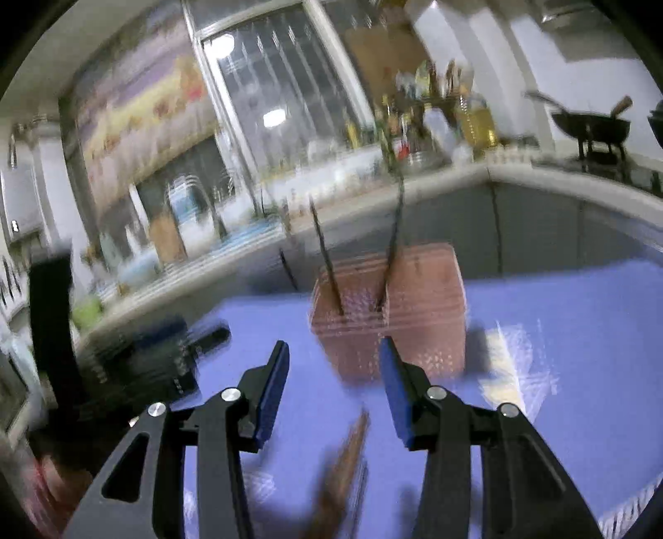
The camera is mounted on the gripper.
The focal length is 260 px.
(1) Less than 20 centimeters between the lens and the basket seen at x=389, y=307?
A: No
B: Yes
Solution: A
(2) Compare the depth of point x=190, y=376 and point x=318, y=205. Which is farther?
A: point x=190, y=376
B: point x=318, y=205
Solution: B
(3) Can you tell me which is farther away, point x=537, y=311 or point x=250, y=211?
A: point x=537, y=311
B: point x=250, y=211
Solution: B
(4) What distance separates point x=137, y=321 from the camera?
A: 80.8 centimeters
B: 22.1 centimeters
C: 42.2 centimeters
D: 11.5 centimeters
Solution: A
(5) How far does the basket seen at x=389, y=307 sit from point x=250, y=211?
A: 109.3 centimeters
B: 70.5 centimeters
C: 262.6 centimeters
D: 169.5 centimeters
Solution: A
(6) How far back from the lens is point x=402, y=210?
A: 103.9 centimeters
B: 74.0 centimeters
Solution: B
